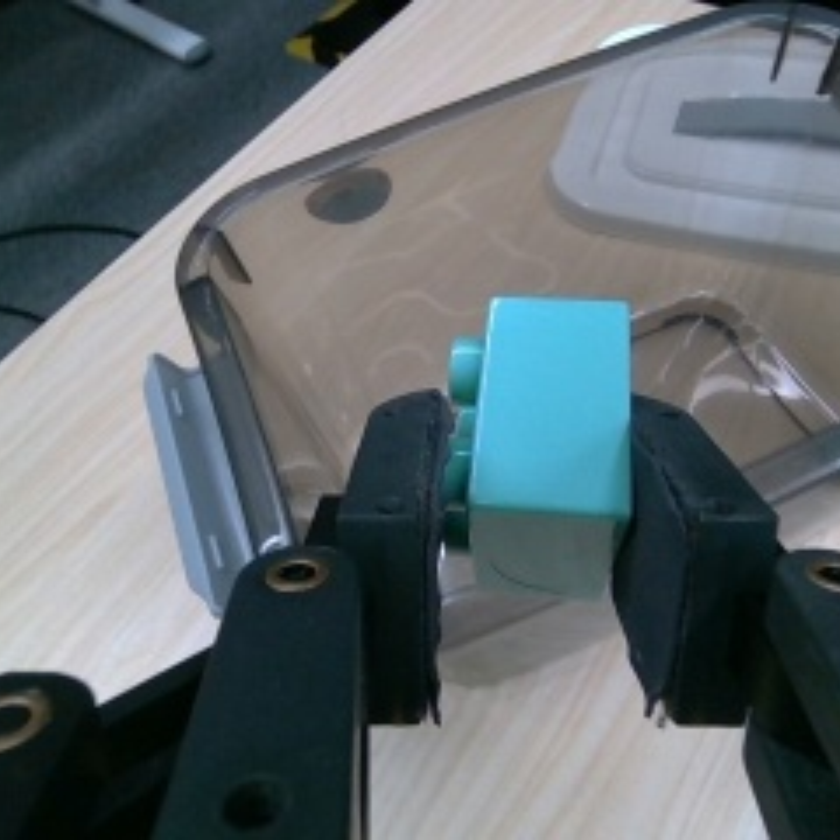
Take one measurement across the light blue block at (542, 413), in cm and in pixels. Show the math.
Physical span ≈ 4.3 cm
Endpoints: (542, 299), (542, 593)
Span in pixels = 593 - 299 = 294 px
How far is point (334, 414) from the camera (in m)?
0.325
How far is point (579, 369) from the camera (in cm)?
10.4
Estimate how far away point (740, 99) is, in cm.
28.4
